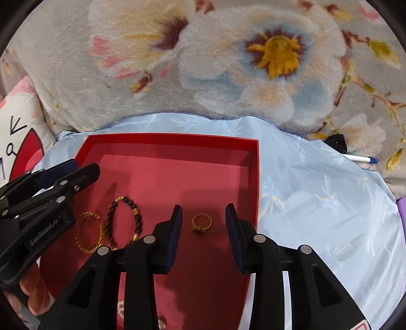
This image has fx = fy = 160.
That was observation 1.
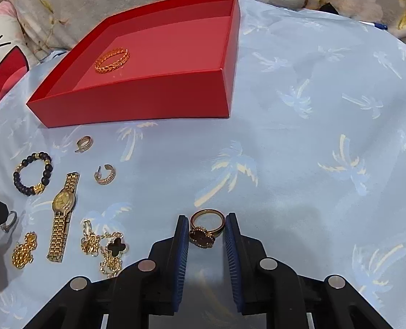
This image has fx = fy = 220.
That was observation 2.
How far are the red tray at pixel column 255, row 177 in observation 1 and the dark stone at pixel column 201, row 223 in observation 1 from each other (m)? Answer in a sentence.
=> As the crow flies, the red tray at pixel column 255, row 177 in observation 1 to the dark stone at pixel column 201, row 223 in observation 1 is 0.072 metres.
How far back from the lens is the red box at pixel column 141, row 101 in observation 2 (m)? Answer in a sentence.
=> From where the picture was taken, the red box at pixel column 141, row 101 in observation 2 is about 0.184 metres away.
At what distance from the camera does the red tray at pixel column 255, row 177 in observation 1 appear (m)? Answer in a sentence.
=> Measured from the camera, the red tray at pixel column 255, row 177 in observation 1 is 0.134 metres away.
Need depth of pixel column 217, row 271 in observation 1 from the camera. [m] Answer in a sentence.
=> In camera coordinates, pixel column 217, row 271 in observation 1 has a depth of 0.128 metres.
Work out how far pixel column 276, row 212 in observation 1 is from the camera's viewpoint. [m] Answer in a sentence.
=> By my estimate, pixel column 276, row 212 in observation 1 is 0.158 metres from the camera.
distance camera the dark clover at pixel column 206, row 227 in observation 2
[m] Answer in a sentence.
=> The z-distance from the camera to the dark clover at pixel column 206, row 227 in observation 2 is 0.128 metres.
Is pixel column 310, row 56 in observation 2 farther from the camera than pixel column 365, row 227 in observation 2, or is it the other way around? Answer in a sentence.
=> Of pixel column 310, row 56 in observation 2 and pixel column 365, row 227 in observation 2, the more remote from the camera is pixel column 310, row 56 in observation 2.
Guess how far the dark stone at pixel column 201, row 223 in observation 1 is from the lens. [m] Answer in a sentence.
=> Looking through the camera, the dark stone at pixel column 201, row 223 in observation 1 is about 0.156 metres away.
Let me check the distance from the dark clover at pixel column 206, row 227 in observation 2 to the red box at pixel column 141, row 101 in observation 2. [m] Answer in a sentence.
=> The distance of the dark clover at pixel column 206, row 227 in observation 2 from the red box at pixel column 141, row 101 in observation 2 is about 0.121 metres.
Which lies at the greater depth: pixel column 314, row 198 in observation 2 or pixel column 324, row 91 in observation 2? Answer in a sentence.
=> Comparing how far pixel column 314, row 198 in observation 2 and pixel column 324, row 91 in observation 2 are from the camera, the farther is pixel column 324, row 91 in observation 2.
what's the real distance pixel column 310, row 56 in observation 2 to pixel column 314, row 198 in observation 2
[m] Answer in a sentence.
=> Pixel column 310, row 56 in observation 2 and pixel column 314, row 198 in observation 2 sit about 0.193 metres from each other.
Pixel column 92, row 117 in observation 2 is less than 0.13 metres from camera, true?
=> no
